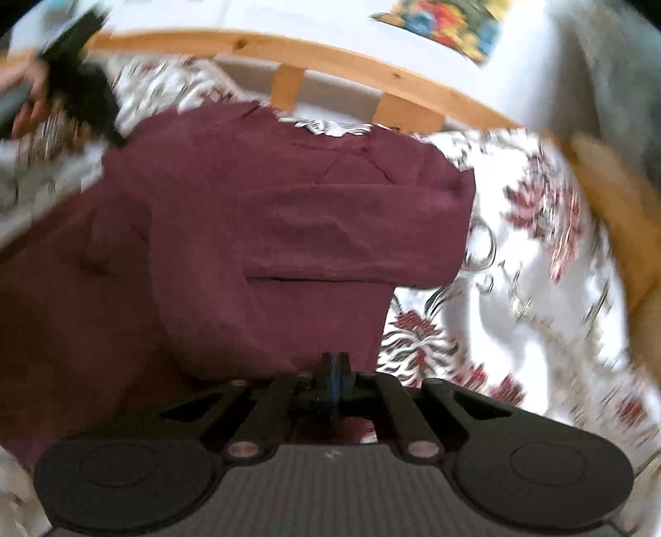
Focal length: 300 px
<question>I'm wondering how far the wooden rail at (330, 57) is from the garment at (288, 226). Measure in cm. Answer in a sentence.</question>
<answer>The straight-line distance between the garment at (288, 226) and the wooden rail at (330, 57) is 37.8 cm.</answer>
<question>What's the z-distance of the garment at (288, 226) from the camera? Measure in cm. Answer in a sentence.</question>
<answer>The photo places the garment at (288, 226) at a depth of 25.6 cm.</answer>
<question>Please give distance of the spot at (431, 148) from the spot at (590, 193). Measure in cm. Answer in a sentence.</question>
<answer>The distance of the spot at (431, 148) from the spot at (590, 193) is about 30.5 cm.</answer>
